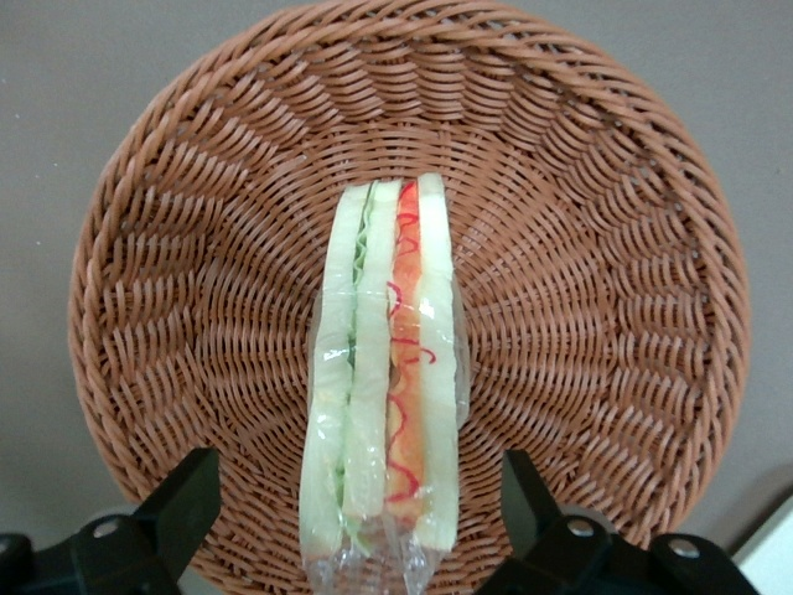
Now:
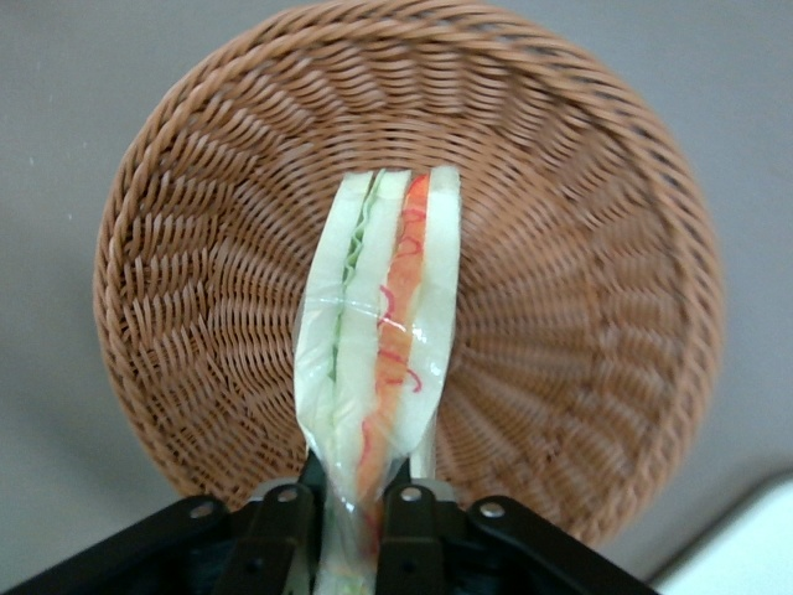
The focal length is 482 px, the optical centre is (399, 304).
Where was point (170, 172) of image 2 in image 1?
[155, 187]
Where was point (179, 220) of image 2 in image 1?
[164, 239]
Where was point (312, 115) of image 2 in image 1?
[307, 125]
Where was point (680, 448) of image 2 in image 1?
[712, 454]
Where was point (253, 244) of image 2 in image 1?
[245, 264]
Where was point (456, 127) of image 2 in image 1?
[458, 133]
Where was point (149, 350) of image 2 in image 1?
[131, 384]
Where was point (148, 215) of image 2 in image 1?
[130, 234]
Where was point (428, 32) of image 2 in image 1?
[433, 31]
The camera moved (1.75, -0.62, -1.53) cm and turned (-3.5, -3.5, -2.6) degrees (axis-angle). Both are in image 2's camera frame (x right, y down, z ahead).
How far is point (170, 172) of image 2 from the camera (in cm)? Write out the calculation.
In image 1: (155, 187)
Lens distortion: small
Corrected for the turn = (155, 187) rotated by (3.5, 3.5, 2.6) degrees = (193, 149)
Disparity in x = 193 - 170 = 23 px
Pixels from centre = 193 - 399 = -206 px
Depth = (focal length × move right - pixels from centre × move ahead) / disparity = (482 × 1.75 - (-206) × (-1.53)) / 23 = (843.5 - 315.18) / 23 = 528.32 / 23 = 23.0 cm
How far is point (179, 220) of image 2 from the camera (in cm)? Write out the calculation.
In image 1: (164, 239)
Lens distortion: small
Corrected for the turn = (164, 239) rotated by (3.5, 3.5, 2.6) degrees = (201, 201)
Disparity in x = 201 - 179 = 22 px
Pixels from centre = 201 - 399 = -198 px
Depth = (focal length × move right - pixels from centre × move ahead) / disparity = (482 × 1.75 - (-198) × (-1.53)) / 22 = (843.5 - 302.94) / 22 = 540.56 / 22 = 24.6 cm
